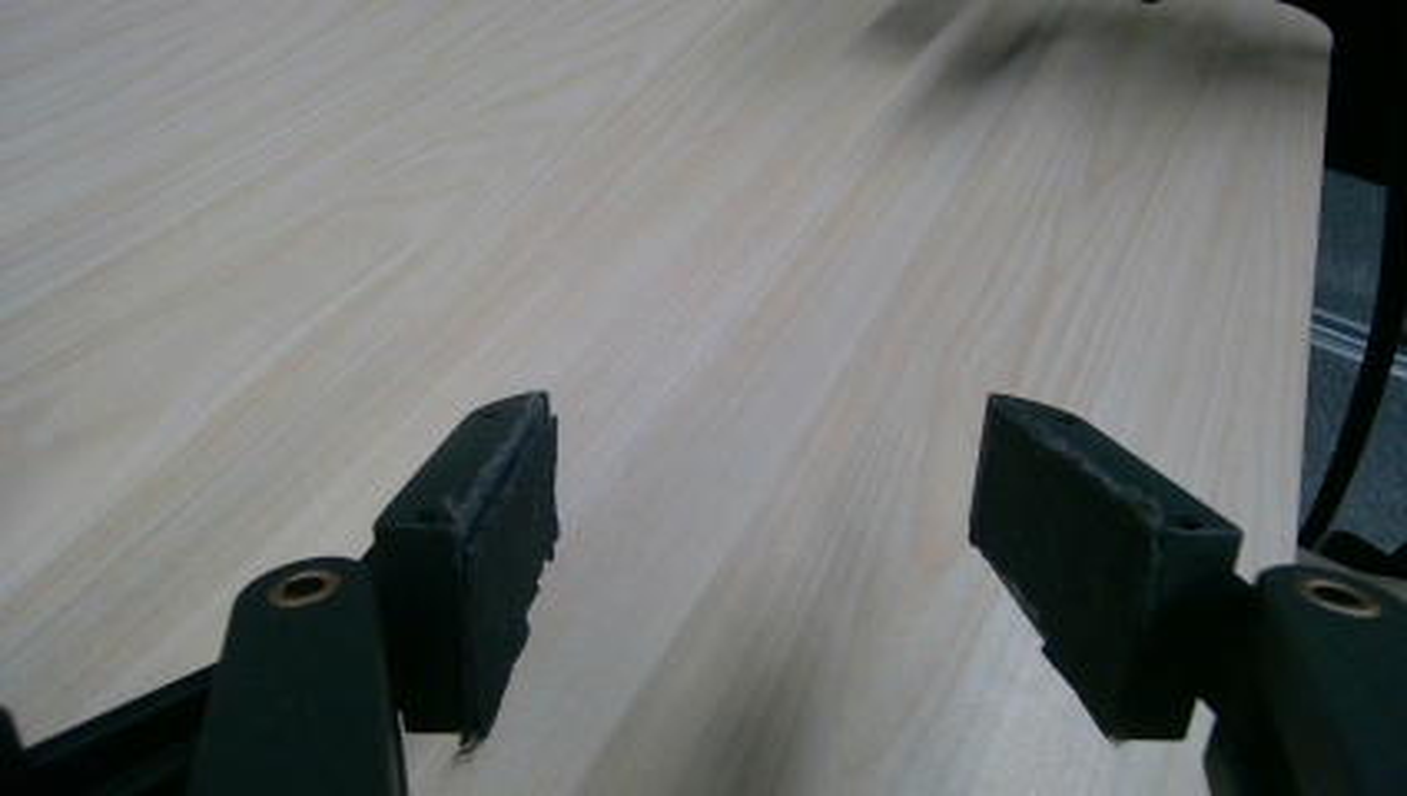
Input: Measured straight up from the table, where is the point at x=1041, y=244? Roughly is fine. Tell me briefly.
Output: Its height is 0 centimeters.
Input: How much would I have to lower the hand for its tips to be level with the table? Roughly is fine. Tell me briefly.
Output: I'd estimate 4 centimeters.
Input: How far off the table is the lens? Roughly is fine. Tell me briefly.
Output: It's 14 centimeters up.
